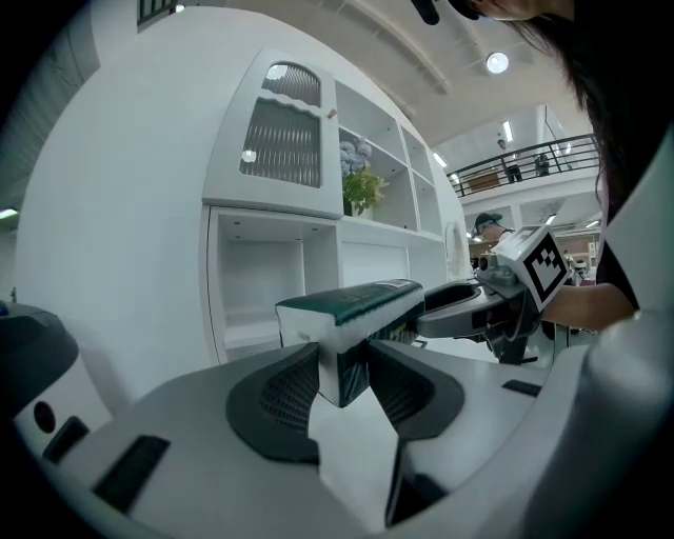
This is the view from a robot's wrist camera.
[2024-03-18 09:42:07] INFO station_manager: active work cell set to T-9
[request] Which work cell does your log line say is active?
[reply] The active work cell is T-9.
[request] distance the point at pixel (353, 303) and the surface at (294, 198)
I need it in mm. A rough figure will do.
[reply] 288 mm
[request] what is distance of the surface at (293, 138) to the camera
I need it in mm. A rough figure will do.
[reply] 315 mm
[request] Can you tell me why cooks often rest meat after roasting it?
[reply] So it keeps more of its juices
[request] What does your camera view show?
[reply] Gripper jaws hold a dark green and white box-like object in front of a white shelving unit, with a person close by on the right and a large indoor space behind.
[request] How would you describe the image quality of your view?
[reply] Brightly lit, with strong fisheye distortion and dark corners
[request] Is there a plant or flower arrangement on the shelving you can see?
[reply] Yes, there are leaves and pale bluish flowers on one of the shelves.
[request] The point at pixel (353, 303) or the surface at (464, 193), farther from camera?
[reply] the surface at (464, 193)
